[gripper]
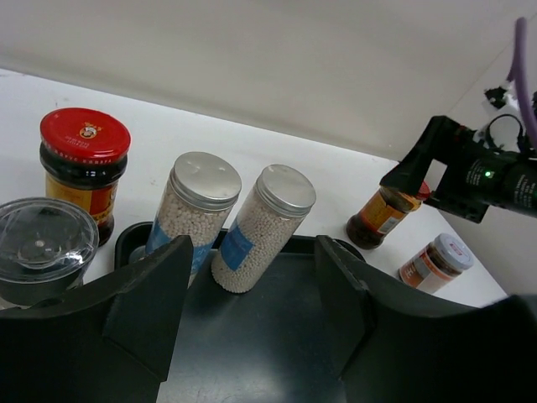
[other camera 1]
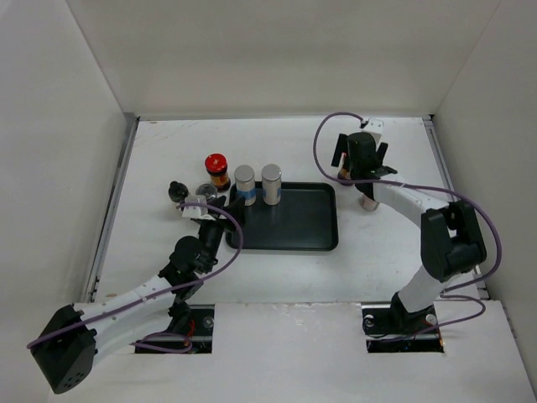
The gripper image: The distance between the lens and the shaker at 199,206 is 0.251 meters.
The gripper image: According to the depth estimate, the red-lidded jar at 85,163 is 0.250 meters from the camera.
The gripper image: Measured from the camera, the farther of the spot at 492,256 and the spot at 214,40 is the spot at 492,256.
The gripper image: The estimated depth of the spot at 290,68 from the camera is 0.636 meters.
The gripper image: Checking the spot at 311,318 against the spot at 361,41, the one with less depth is the spot at 311,318.
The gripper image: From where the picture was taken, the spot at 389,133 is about 0.850 meters away.
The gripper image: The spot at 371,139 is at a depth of 0.845 meters.
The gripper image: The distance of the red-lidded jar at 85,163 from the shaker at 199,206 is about 0.094 meters.
